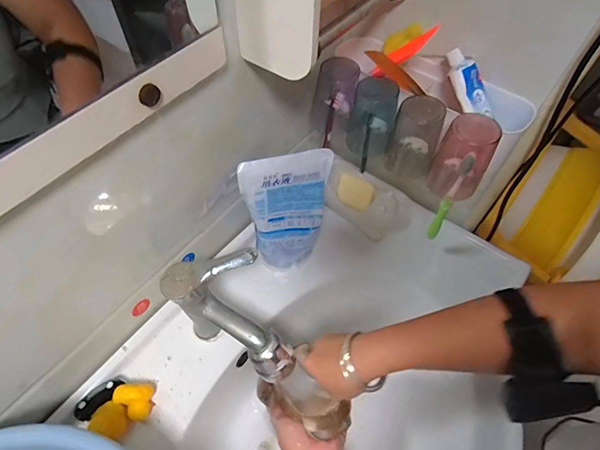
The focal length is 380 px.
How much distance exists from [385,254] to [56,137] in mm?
516

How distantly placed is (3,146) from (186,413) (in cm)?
61.5

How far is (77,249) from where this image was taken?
47.1cm

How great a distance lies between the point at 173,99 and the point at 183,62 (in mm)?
36

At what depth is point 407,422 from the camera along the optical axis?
590mm

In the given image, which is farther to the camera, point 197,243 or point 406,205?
point 406,205

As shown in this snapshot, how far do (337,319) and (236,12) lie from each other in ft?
1.600

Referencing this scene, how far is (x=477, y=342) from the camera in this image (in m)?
0.376

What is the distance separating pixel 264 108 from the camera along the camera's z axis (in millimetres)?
536

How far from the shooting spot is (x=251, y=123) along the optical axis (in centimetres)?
53.8

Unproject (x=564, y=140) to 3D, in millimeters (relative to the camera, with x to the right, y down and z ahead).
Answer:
(639, -205, 967)

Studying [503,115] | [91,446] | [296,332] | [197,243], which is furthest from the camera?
[296,332]

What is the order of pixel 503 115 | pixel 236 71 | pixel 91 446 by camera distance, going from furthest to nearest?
pixel 503 115, pixel 236 71, pixel 91 446

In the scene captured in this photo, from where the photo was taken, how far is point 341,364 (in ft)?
1.398

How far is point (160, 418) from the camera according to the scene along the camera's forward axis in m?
0.496

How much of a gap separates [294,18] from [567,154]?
832 millimetres

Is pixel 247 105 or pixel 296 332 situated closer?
pixel 247 105

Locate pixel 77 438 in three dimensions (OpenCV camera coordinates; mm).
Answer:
(-222, 213, 366)

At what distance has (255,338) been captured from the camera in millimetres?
455

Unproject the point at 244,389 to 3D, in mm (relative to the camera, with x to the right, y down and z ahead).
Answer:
(-96, 281, 646)

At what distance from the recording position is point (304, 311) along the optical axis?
2.184ft

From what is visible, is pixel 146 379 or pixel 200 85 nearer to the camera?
pixel 200 85

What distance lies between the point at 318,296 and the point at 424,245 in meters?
0.205
